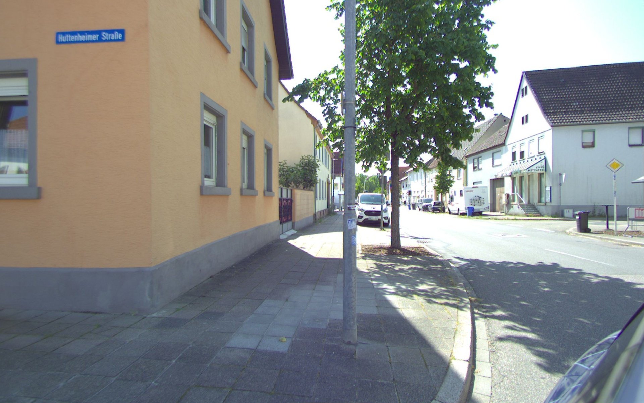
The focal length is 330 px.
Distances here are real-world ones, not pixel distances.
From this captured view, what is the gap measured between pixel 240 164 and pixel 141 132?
3519 mm

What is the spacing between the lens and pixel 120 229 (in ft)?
13.2

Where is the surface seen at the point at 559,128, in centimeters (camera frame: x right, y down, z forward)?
(1847, -512, 2547)

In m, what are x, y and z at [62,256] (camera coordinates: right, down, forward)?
(-3.10, 0.69, 4.05)

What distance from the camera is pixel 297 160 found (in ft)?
72.1

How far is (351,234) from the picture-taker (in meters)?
14.1

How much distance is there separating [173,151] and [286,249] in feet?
15.9

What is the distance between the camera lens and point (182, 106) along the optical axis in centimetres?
490

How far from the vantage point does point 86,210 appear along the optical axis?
405 centimetres

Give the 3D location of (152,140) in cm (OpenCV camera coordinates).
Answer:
(-201, -67, 405)

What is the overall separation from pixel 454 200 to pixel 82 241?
36361 millimetres

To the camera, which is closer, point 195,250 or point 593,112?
point 195,250

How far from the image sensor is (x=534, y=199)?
96.2 ft

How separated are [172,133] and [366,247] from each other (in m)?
6.63

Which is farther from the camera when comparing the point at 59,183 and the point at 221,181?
the point at 221,181

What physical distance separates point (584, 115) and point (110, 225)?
31697 mm

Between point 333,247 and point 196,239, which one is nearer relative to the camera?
point 196,239

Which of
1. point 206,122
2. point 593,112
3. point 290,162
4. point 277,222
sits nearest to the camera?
point 206,122

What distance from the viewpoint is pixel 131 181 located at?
159 inches

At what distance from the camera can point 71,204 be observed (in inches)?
160

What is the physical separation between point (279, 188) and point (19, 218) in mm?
9031

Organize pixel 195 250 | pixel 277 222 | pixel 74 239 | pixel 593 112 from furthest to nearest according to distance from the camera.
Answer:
pixel 593 112
pixel 277 222
pixel 195 250
pixel 74 239

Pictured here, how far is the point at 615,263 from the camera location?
8009 mm
